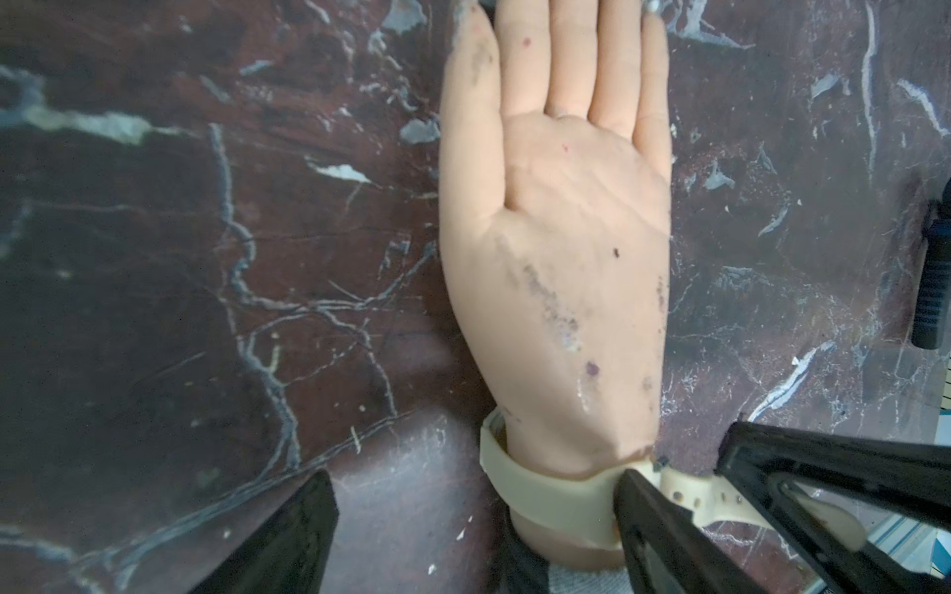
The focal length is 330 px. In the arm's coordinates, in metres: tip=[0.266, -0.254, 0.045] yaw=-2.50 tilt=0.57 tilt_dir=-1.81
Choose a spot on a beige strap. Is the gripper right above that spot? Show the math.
Beige strap: at (569, 506)
Where the gripper would land: (437, 433)
Offset right in the picture ≈ 0.023 m
Offset up in the picture ≈ -0.005 m
Picture right, in the arm's axes = (cos(yaw), sin(yaw)) = (cos(-2.50), sin(-2.50)) = (-0.801, -0.598)
Picture up, in the arm's axes = (-sin(yaw), cos(yaw)) = (0.598, -0.801)
Move = offset right · picture right + offset up · picture up = 0.023 · (-0.801, -0.598) + (-0.005) · (0.598, -0.801) = (-0.021, -0.010) m
New position = tip + move = (0.266, -0.254) + (-0.021, -0.010) = (0.245, -0.264) m
Distance to move = √((-0.021)² + (-0.010)²) = 0.023 m
Lined up (within 0.02 m)? 0.023 ≥ 0.02, so no
